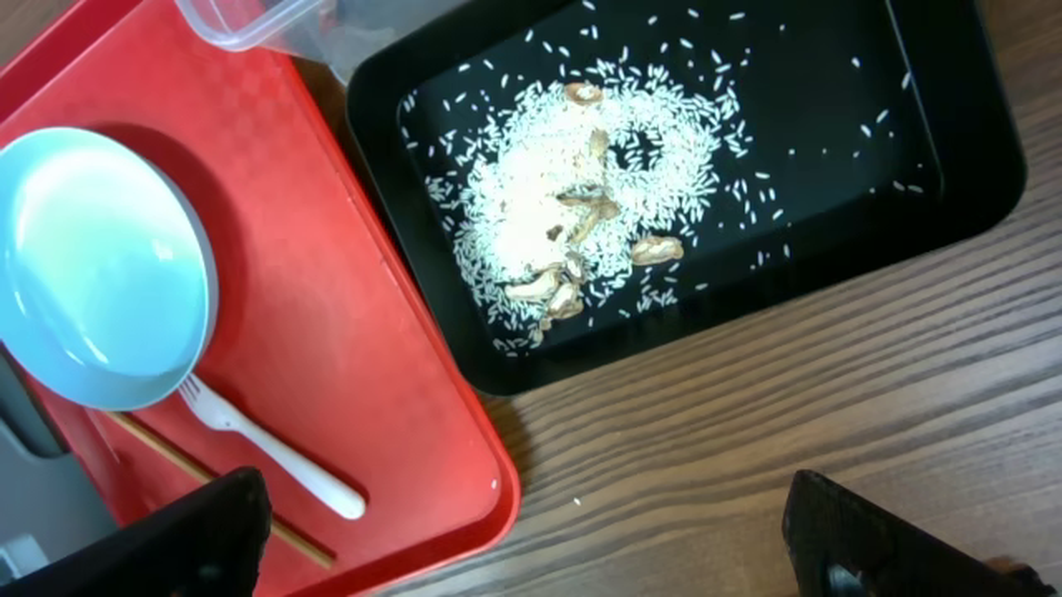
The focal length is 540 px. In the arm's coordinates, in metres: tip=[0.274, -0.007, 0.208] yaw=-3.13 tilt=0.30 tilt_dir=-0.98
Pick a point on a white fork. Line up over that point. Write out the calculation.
White fork: at (219, 415)
Spot straight below the gripper: (591, 292)
Offset right in the picture ≈ -0.248 m
Offset up in the picture ≈ -0.093 m
Picture right, in the arm's axes = (cos(yaw), sin(yaw)) = (cos(-3.13), sin(-3.13)) = (-1.000, -0.012)
Picture up, in the arm's axes = (-sin(yaw), cos(yaw)) = (0.012, -1.000)
Move = offset right × picture right + offset up × picture up = -0.248 × (-1.000, -0.012) + (-0.093) × (0.012, -1.000) = (0.247, 0.096) m
Target = tip + move = (0.274, -0.007) + (0.247, 0.096) = (0.521, 0.089) m
Distance to move = √(0.247² + 0.096²) = 0.265 m
Lined up to begin with (within 0.02 m)? 0.265 ≥ 0.02, so no
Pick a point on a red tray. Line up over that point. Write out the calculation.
Red tray: at (329, 364)
Spot straight below the gripper: (591, 292)
Offset right in the picture ≈ -0.167 m
Offset up in the picture ≈ -0.053 m
Picture right, in the arm's axes = (cos(yaw), sin(yaw)) = (cos(-3.13), sin(-3.13)) = (-1.000, -0.012)
Picture up, in the arm's axes = (-sin(yaw), cos(yaw)) = (0.012, -1.000)
Move = offset right × picture right + offset up × picture up = -0.167 × (-1.000, -0.012) + (-0.053) × (0.012, -1.000) = (0.166, 0.055) m
Target = tip + move = (0.274, -0.007) + (0.166, 0.055) = (0.440, 0.048) m
Distance to move = √(0.166² + 0.055²) = 0.175 m
Lined up to begin with (within 0.02 m)? 0.175 ≥ 0.02, so no
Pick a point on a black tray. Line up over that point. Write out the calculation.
Black tray: at (853, 229)
Spot straight below the gripper: (591, 292)
Offset right in the picture ≈ 0.133 m
Offset up in the picture ≈ 0.037 m
Picture right, in the arm's axes = (cos(yaw), sin(yaw)) = (cos(-3.13), sin(-3.13)) = (-1.000, -0.012)
Picture up, in the arm's axes = (-sin(yaw), cos(yaw)) = (0.012, -1.000)
Move = offset right × picture right + offset up × picture up = 0.133 × (-1.000, -0.012) + 0.037 × (0.012, -1.000) = (-0.133, -0.039) m
Target = tip + move = (0.274, -0.007) + (-0.133, -0.039) = (0.141, -0.046) m
Distance to move = √((-0.133)² + (-0.039)²) = 0.139 m
Lined up to begin with (within 0.02 m)? 0.139 ≥ 0.02, so no
